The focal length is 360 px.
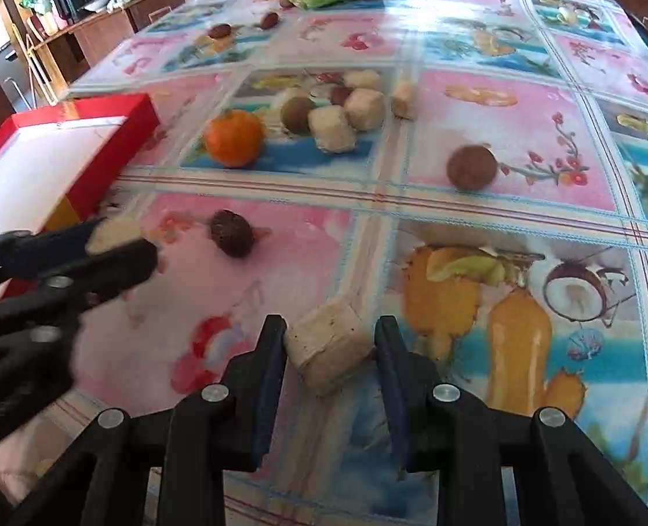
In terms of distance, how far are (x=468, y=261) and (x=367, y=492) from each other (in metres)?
0.102

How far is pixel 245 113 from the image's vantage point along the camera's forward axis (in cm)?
18.9

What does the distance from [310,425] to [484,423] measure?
0.230 ft

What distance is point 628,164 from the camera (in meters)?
0.161

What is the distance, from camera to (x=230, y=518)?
100mm

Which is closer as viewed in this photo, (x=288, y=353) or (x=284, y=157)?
(x=288, y=353)

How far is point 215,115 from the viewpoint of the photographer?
0.246 meters

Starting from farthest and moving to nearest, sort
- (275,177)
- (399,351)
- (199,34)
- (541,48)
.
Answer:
(199,34)
(541,48)
(275,177)
(399,351)

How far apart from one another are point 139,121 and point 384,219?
0.660ft

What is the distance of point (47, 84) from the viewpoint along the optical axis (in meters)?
1.450

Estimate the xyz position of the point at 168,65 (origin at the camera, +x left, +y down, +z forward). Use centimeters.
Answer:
(17.9, -22.0, 33.3)

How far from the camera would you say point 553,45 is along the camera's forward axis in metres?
0.256

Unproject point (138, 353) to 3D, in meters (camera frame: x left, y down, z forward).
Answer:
(0.084, 0.043, 0.144)

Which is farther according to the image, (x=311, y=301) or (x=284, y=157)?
(x=284, y=157)

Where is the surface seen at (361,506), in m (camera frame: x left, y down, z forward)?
(-0.012, 0.082, 0.099)

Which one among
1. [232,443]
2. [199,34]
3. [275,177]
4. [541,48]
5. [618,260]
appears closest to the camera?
[232,443]

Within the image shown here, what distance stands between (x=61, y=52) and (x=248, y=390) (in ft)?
7.584

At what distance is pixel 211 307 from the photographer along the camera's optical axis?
6.03 inches

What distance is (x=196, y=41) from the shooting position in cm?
36.6

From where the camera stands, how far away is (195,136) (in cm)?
23.4

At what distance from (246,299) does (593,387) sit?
151 millimetres

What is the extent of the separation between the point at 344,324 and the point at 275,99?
19.9cm

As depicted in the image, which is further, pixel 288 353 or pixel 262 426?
pixel 288 353
